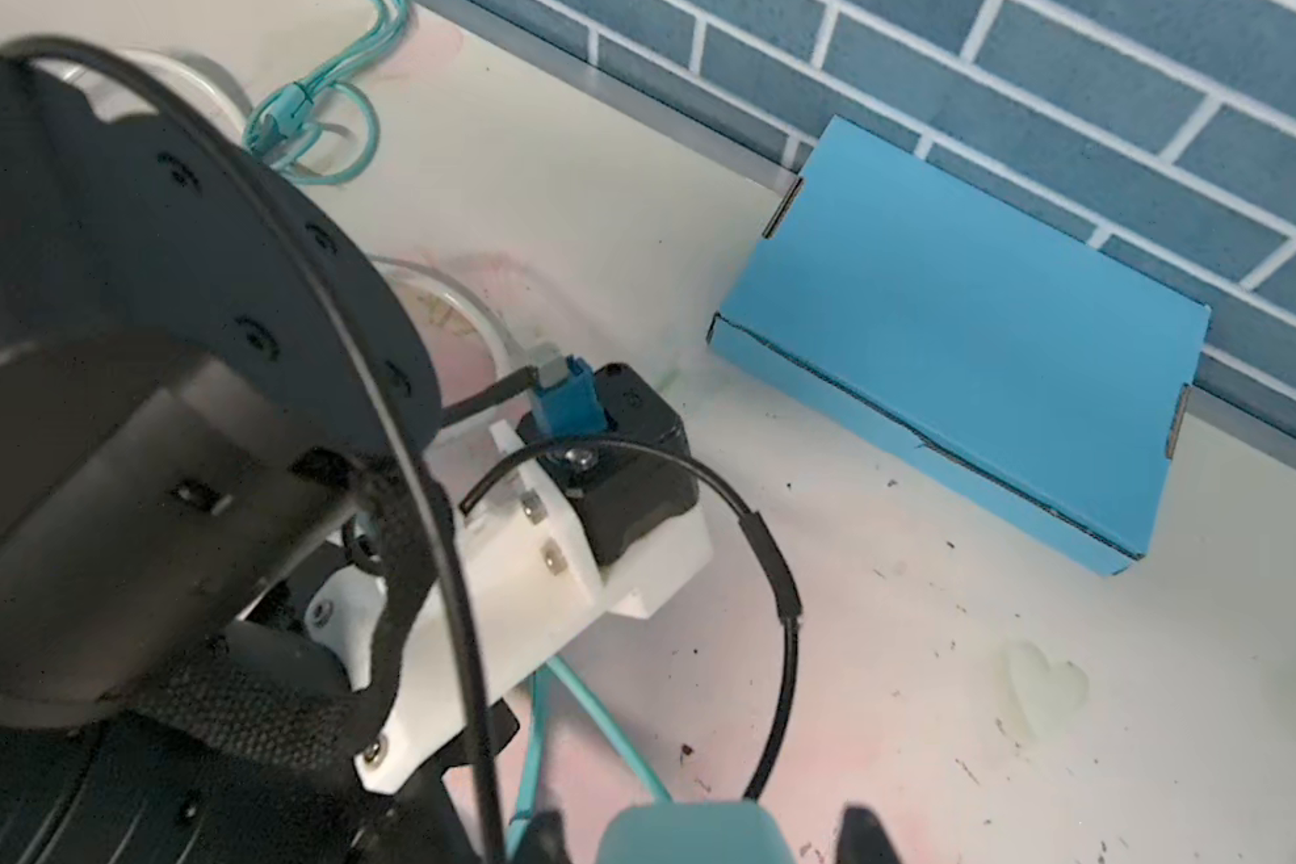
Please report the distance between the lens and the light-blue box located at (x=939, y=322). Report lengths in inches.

15.6 in or so.

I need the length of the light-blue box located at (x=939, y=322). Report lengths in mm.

close to 199 mm

